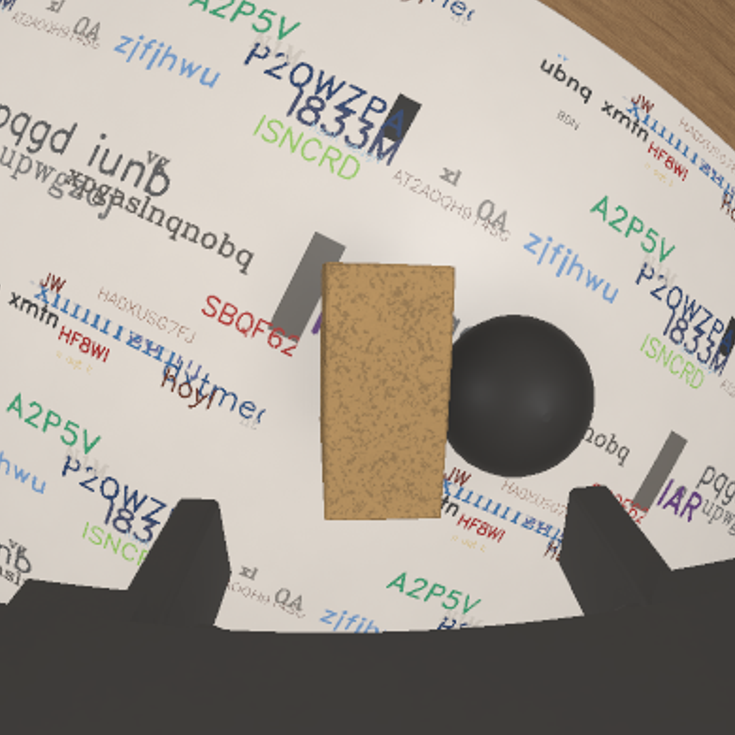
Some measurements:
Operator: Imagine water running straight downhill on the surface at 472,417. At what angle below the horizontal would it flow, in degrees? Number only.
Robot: 49
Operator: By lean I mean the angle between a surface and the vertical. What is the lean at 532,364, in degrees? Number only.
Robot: 55
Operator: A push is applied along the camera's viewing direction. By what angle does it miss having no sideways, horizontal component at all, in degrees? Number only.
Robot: 12
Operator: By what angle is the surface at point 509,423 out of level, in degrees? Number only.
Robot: 23
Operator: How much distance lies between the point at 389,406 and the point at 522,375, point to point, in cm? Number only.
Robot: 6.7
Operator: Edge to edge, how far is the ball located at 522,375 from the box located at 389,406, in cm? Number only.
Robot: 1.3
